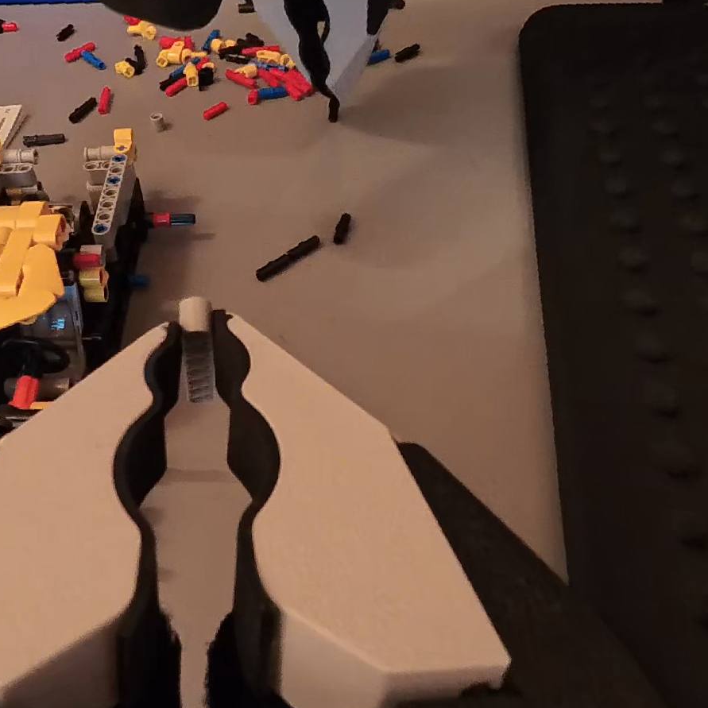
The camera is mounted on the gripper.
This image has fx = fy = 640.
I'd like the distance from the camera to point 203,706.
A: 0.082 m
B: 0.118 m
C: 0.247 m
D: 0.171 m
Answer:
D
What is the depth value of point 434,671?
A: 0.067 m
B: 0.032 m
C: 0.015 m
Answer:
A
Camera-to-point 25,231 range?
A: 0.079 m
B: 0.198 m
C: 0.125 m
D: 0.314 m
Answer:
B
Camera-wise, point 175,114 or point 707,442, which is closer?
A: point 175,114
B: point 707,442
Answer:
B
What distance separates point 39,322 from the camera?
A: 0.331 m
B: 0.221 m
Answer:
B
Length of the straight line joining point 39,322 and point 707,442?
A: 0.222 m
B: 0.415 m
Answer:
A
depth of point 361,596
A: 0.027 m
B: 0.044 m
C: 0.016 m
D: 0.074 m
Answer:
D
